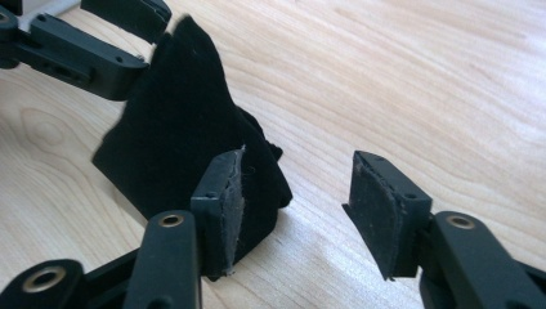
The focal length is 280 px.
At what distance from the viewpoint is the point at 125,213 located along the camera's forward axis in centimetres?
15.6

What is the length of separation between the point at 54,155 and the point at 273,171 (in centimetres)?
15.5

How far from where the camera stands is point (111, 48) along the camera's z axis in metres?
0.117

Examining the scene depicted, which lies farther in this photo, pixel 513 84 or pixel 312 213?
pixel 513 84

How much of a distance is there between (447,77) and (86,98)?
261mm

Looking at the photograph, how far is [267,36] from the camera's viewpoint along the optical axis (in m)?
0.228

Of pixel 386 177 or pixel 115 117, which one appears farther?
pixel 115 117

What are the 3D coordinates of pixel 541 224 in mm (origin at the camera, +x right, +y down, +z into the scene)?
(145, 38, 150)

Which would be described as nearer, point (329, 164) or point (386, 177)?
point (386, 177)

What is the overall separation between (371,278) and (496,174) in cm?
10.1

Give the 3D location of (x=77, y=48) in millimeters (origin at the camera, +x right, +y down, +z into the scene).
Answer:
(-75, -41, 107)

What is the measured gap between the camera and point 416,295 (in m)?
0.134

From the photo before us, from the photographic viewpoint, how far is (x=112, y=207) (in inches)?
6.21

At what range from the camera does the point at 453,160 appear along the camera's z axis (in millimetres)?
170

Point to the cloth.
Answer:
(174, 135)

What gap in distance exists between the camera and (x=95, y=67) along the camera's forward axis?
0.374 ft

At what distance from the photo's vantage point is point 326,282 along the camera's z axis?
5.43 inches

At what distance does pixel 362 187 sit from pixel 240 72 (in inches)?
5.78
